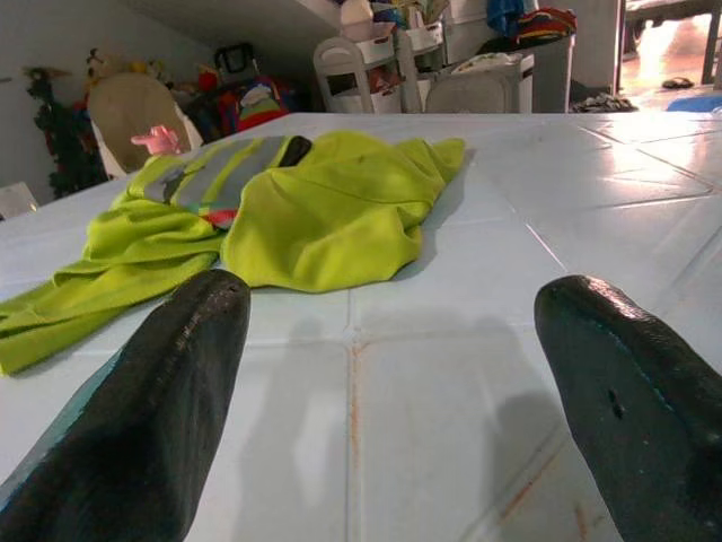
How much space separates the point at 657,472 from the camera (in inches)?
2.54

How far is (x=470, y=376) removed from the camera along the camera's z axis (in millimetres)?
170

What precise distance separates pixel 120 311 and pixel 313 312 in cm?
13.0

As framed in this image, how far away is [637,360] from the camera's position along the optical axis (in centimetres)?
6.8

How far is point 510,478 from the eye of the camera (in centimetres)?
13.3

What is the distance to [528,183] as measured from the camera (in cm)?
32.9

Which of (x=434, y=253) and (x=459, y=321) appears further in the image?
(x=434, y=253)

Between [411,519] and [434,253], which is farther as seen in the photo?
[434,253]

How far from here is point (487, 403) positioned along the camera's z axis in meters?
0.16

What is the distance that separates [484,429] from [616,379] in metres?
0.08

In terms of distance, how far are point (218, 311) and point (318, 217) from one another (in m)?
0.20

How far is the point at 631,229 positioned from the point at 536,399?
0.14m

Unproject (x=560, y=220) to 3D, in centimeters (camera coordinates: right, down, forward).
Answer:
(11.4, -2.8, 26.7)

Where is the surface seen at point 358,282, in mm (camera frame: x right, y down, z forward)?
(-4, 7, 247)

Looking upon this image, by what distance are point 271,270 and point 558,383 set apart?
0.19 meters

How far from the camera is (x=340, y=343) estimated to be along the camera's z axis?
206 mm

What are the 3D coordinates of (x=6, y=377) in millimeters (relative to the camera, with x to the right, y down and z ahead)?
(-195, 59, 246)

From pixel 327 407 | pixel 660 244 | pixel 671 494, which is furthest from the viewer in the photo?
pixel 660 244

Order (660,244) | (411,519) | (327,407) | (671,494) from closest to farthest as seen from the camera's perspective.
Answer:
(671,494)
(411,519)
(327,407)
(660,244)

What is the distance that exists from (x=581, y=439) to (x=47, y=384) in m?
0.25

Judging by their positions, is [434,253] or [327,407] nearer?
[327,407]

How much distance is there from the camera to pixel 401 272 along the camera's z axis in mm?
248

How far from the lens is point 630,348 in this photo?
7.0cm
